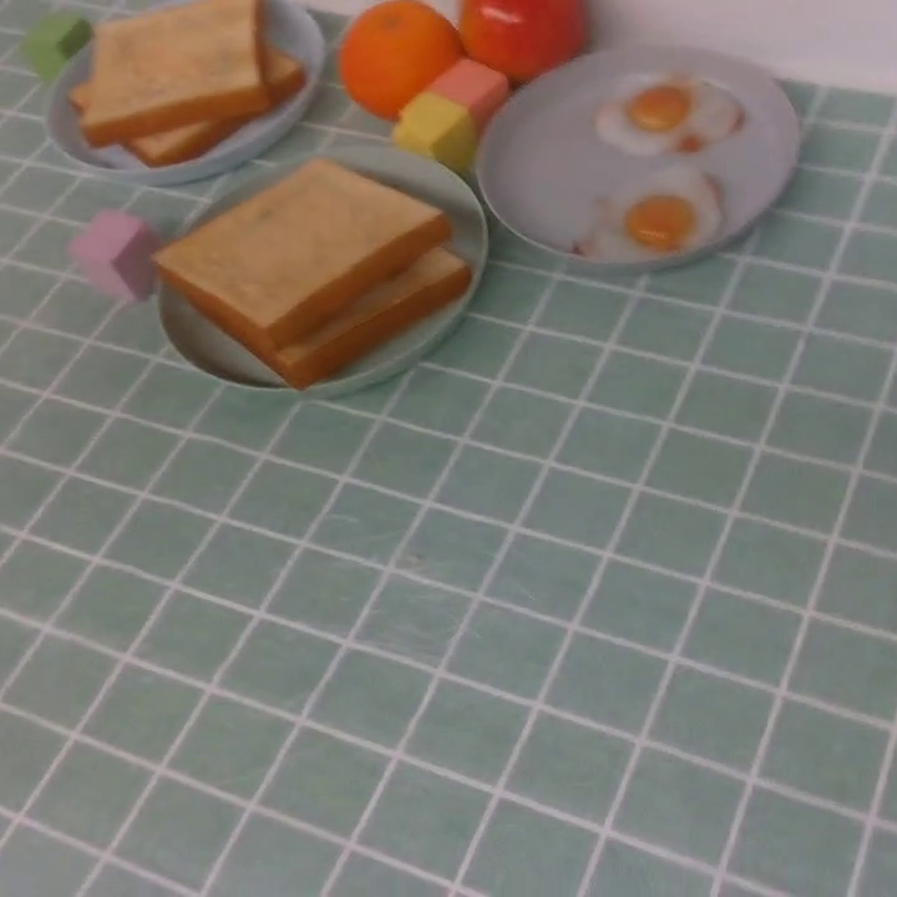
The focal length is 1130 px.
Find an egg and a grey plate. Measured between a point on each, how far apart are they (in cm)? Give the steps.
Egg: at (668, 113), depth: about 68.9 cm
Grey plate: at (546, 163), depth: about 68.3 cm
Offset across the image: about 8.0 cm
Depth offset = 68.9 - 68.3 = 0.6 cm
Distance = sqrt(offset across the image^2 + depth offset^2) = sqrt(8.0^2 + 0.6^2) = 8.0 cm
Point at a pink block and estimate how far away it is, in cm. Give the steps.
Position in the image: (115, 247)
Edge pixels: (94, 285), (148, 228)
Size in pixels = sqrt((148 - 94)^2 + (285 - 228)^2) = 79 px
Physical size: about 4.7 cm
Distance = focal length * physical size / size in pixels = 1130 * 4.7 / 79 = 67.2 cm
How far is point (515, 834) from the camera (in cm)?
45.8
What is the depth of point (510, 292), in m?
0.634
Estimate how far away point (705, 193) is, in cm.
64.6
